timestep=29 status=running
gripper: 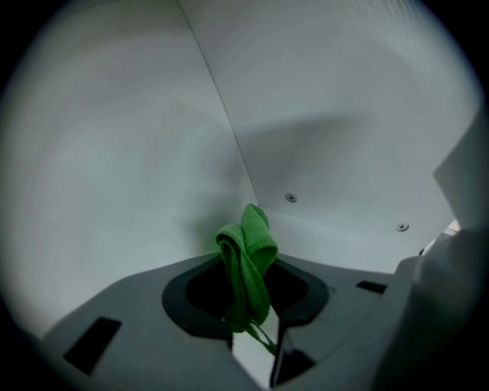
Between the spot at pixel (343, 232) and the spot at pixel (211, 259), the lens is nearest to the spot at pixel (211, 259).
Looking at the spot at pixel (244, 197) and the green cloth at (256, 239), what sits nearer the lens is the green cloth at (256, 239).
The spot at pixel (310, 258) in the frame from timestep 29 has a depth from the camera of 0.110 metres.
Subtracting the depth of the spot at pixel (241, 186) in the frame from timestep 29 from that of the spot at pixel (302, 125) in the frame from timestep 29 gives -0.075 metres.
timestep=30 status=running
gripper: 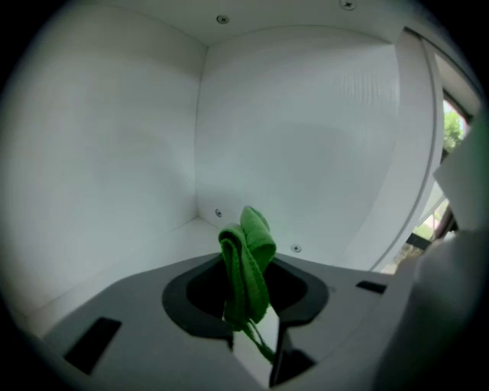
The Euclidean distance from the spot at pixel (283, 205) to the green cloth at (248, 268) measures 0.080 metres.
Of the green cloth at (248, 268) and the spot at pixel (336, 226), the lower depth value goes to the green cloth at (248, 268).
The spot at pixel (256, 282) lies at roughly 0.066 metres from the camera.
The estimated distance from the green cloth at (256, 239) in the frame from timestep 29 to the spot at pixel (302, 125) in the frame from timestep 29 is 0.091 metres.
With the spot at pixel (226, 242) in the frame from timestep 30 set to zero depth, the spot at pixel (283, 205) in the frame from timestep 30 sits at 0.046 metres.
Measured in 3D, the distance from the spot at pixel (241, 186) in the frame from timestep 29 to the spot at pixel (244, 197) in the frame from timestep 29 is 0.018 metres.
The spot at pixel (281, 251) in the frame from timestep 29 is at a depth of 0.128 metres.
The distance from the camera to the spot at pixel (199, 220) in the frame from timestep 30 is 0.207 metres.
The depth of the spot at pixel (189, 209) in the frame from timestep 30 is 0.199 metres.
